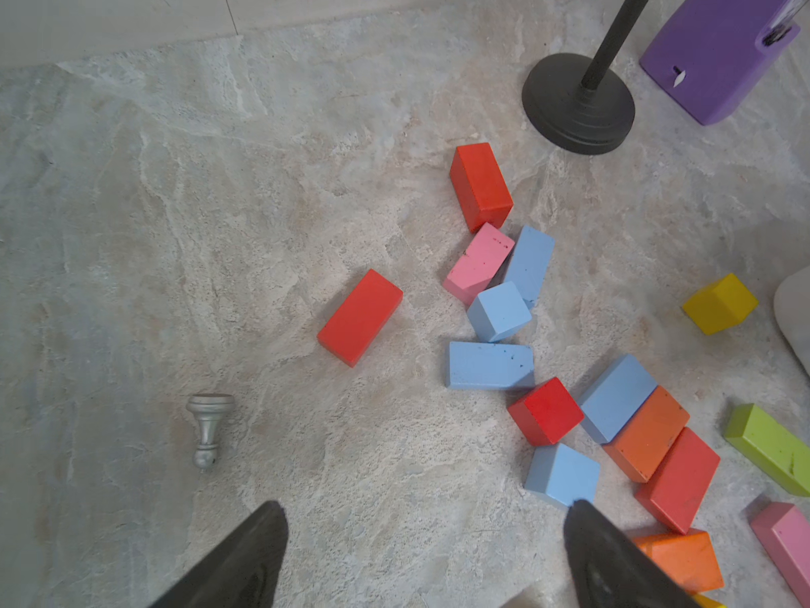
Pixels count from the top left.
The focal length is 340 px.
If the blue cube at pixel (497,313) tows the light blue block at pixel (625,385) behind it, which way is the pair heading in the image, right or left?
Left

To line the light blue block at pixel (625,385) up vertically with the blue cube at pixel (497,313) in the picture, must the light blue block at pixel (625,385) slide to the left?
Yes

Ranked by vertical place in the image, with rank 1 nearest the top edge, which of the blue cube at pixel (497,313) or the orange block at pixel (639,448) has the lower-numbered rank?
The blue cube

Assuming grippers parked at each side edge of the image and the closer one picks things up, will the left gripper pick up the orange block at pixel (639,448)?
No

